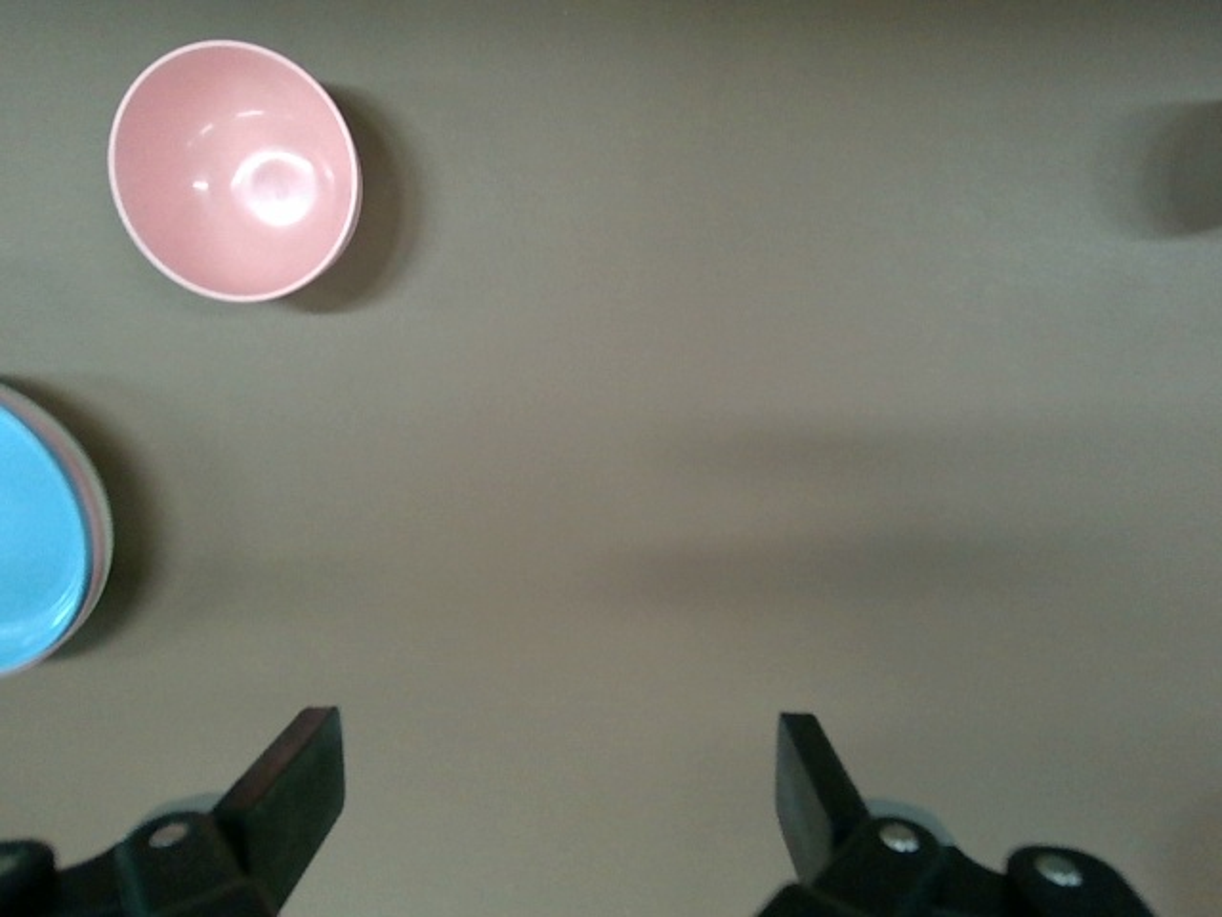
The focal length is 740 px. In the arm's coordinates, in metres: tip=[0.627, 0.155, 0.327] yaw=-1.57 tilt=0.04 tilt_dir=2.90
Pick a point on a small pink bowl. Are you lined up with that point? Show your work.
Small pink bowl: at (231, 157)
Where the gripper would land: (599, 474)
Gap right in the picture ≈ -0.217 m
Gap up in the picture ≈ 0.198 m
Picture right, in the arm's axes = (cos(yaw), sin(yaw)) = (cos(-1.57), sin(-1.57)) = (0.001, -1.000)
Picture up, in the arm's axes = (-sin(yaw), cos(yaw)) = (1.000, 0.001)
Move = gap right × picture right + gap up × picture up = -0.217 × (0.001, -1.000) + 0.198 × (1.000, 0.001) = (0.198, 0.217) m
Target = tip + move = (0.627, 0.155) + (0.198, 0.217) = (0.825, 0.372) m
Length of the move = √(0.198² + 0.217²) = 0.294 m
Lined up (within 0.02 m)? 0.294 ≥ 0.02, so no
